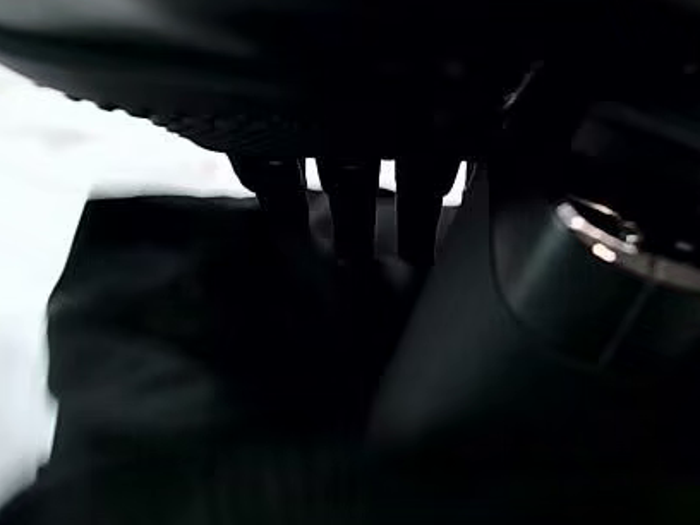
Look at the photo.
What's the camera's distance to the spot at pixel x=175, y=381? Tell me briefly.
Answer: About 4.7 in from the camera.
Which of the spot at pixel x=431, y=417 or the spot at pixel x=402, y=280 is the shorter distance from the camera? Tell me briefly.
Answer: That's the spot at pixel x=431, y=417.
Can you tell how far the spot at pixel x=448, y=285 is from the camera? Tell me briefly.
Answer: 3.1 in, roughly.
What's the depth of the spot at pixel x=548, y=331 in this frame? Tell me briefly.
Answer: The camera is 2.6 in from the spot at pixel x=548, y=331.
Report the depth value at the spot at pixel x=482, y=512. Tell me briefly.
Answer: Around 3.2 in.
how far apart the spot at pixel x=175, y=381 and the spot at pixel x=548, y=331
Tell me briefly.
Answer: It's about 3.4 in.
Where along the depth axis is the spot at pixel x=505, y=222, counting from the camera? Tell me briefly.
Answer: I'd estimate 2.7 in.
